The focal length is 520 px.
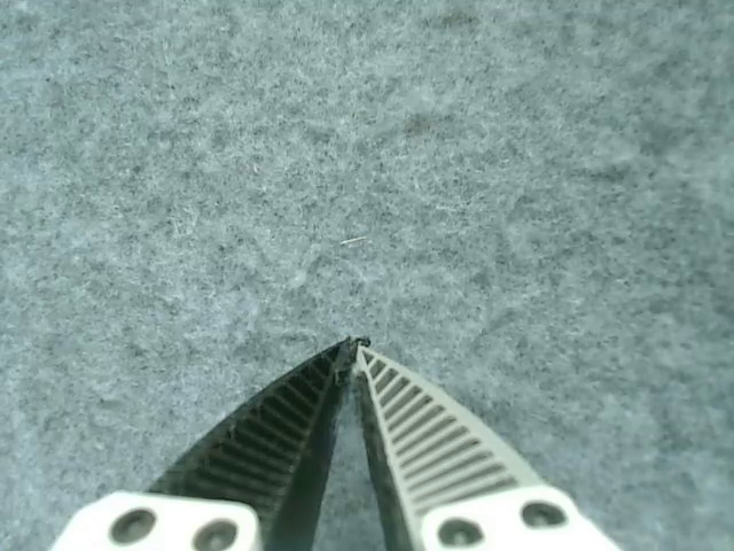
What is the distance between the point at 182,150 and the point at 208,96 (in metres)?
0.02

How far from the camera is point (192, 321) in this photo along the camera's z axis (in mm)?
147

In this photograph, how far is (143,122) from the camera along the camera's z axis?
0.16 metres

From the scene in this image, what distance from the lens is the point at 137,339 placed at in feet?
0.49

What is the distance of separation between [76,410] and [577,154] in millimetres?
156

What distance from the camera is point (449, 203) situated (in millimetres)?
138

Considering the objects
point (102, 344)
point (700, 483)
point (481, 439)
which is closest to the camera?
point (481, 439)

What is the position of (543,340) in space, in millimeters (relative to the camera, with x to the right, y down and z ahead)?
(45, 16, 131)

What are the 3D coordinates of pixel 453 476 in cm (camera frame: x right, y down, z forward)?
(1.4, 3.3, 8.5)

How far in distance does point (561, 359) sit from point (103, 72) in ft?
0.52

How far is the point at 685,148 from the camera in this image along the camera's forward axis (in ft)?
0.43

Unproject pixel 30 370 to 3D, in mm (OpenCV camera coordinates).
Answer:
(-99, 28, 154)

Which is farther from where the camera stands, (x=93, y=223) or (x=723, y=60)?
(x=93, y=223)

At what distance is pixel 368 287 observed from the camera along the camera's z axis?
139mm

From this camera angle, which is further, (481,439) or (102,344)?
(102,344)

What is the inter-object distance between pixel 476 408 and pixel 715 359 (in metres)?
0.06

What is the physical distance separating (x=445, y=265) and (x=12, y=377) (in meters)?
0.13

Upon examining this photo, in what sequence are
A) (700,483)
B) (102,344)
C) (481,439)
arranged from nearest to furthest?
(481,439) < (700,483) < (102,344)

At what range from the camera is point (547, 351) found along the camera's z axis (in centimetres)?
13.0

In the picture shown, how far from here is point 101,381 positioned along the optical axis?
0.491 feet

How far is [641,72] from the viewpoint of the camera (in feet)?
0.44

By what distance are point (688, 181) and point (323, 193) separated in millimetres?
93

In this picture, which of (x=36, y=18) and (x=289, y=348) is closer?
(x=289, y=348)
